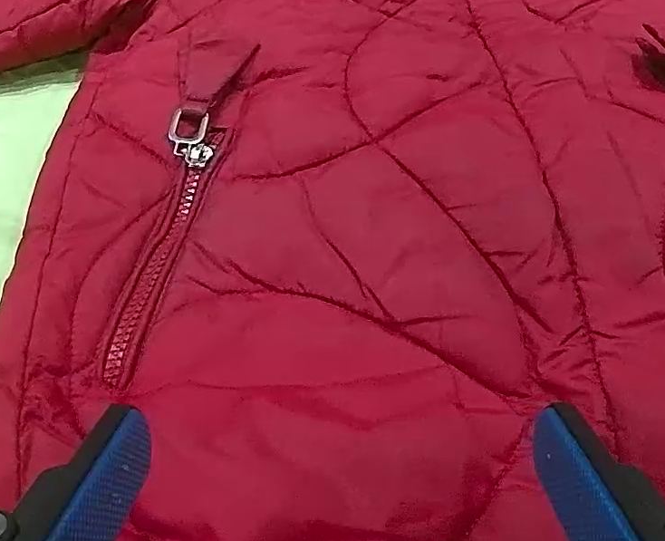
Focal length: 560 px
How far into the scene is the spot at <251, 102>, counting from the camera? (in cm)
Approximately 26.3 cm.
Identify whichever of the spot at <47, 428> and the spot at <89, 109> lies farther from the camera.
The spot at <89, 109>.
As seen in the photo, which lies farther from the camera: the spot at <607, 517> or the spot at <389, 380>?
The spot at <389, 380>.
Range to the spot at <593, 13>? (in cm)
Approximately 31.5 cm.
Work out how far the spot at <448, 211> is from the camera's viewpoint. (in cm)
Approximately 22.7 cm.
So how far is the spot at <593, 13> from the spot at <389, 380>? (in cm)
Approximately 28.6 cm.
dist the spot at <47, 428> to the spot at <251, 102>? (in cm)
Approximately 17.4 cm.
